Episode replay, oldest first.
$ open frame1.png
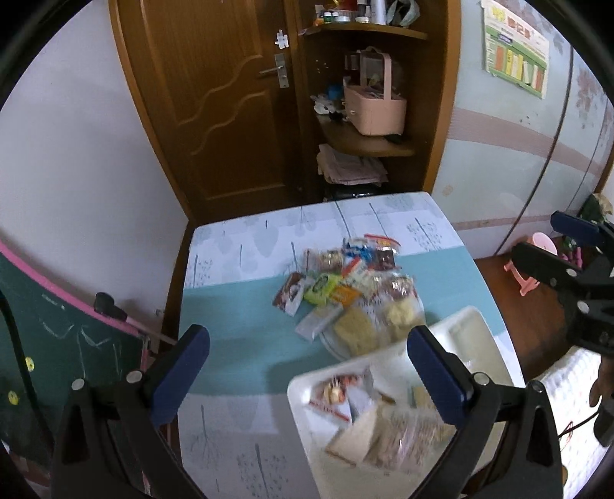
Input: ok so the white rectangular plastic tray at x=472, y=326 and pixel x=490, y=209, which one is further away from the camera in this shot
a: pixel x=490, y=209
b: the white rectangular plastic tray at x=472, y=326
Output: a: pixel x=490, y=209
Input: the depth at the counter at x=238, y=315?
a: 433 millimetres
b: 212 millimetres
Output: a: 433 millimetres
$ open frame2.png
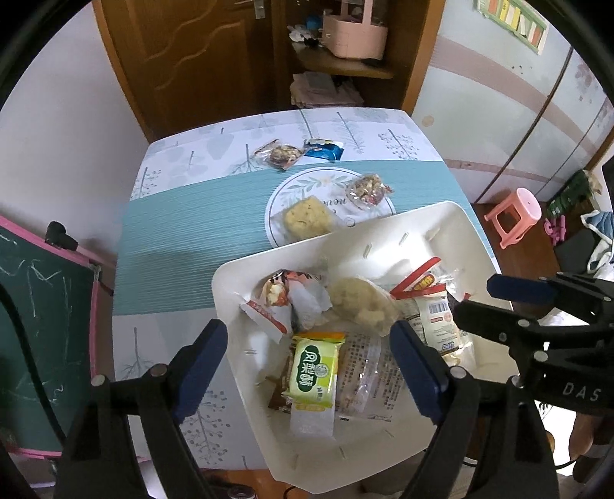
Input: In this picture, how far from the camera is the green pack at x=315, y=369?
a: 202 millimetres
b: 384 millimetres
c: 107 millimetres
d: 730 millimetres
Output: a: 202 millimetres
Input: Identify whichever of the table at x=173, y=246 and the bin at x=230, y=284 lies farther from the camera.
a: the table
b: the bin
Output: a: the table
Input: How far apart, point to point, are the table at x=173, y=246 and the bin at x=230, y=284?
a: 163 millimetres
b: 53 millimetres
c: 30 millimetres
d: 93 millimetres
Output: a: 163 millimetres
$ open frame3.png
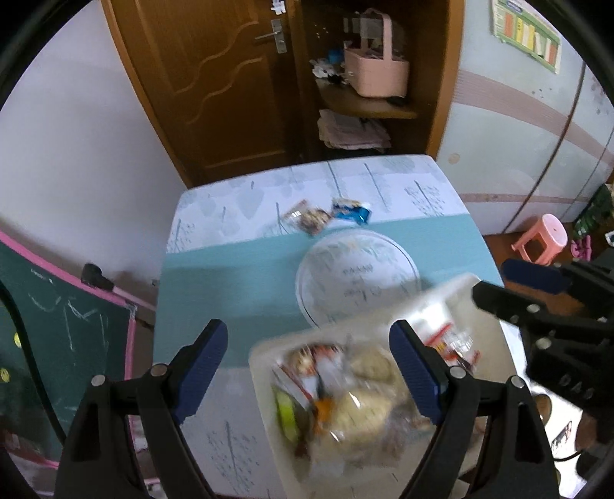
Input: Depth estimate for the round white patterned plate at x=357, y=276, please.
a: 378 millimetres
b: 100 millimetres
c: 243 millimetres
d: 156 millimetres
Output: a: 378 millimetres
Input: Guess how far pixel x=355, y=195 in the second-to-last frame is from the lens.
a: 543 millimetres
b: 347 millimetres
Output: b: 347 millimetres
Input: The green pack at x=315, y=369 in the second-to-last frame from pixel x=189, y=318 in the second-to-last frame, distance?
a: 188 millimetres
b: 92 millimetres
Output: a: 188 millimetres
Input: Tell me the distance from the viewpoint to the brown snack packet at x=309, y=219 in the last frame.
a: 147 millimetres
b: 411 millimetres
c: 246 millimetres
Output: b: 411 millimetres
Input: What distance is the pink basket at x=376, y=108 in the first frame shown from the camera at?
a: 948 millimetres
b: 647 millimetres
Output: b: 647 millimetres
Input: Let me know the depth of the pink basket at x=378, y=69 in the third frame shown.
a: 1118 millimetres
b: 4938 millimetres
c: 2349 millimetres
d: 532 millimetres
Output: d: 532 millimetres
